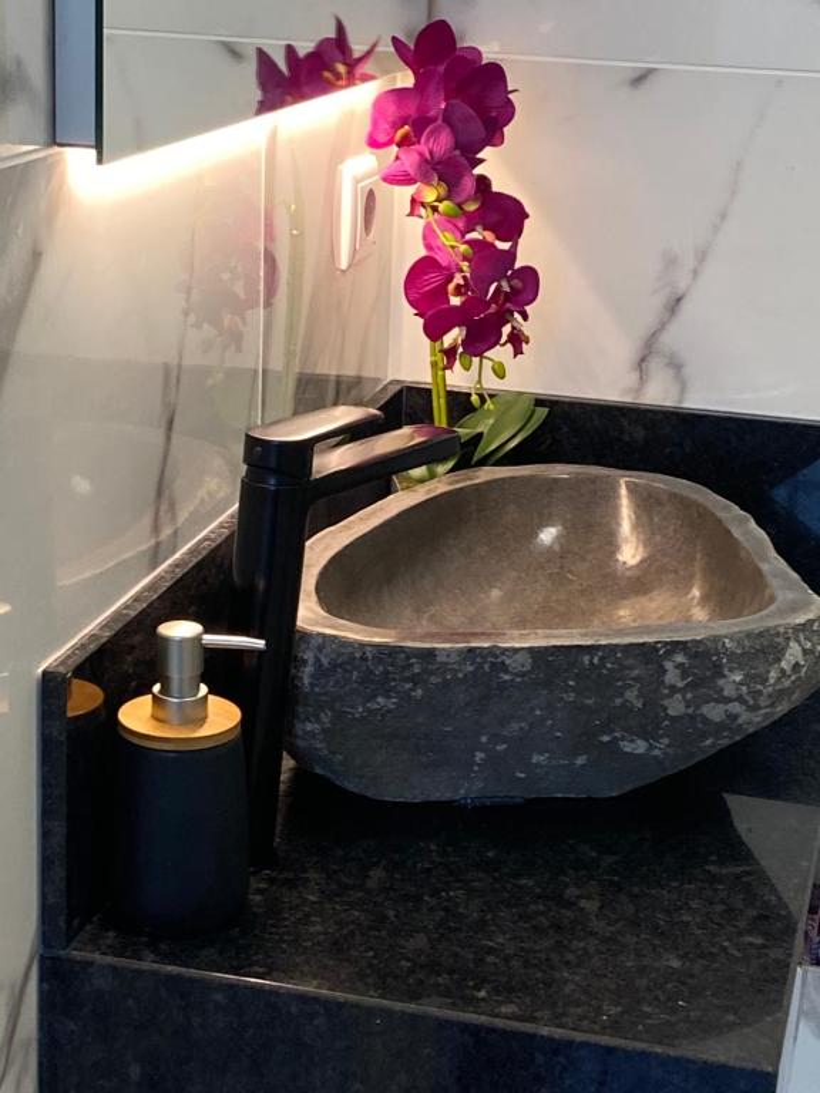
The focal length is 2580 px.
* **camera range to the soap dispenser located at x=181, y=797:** 1.4 m
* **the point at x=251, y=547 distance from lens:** 1.5 m
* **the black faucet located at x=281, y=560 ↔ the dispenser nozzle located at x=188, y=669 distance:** 0.1 m
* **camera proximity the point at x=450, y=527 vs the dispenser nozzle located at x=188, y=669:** The dispenser nozzle located at x=188, y=669
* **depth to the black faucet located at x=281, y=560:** 1.5 m
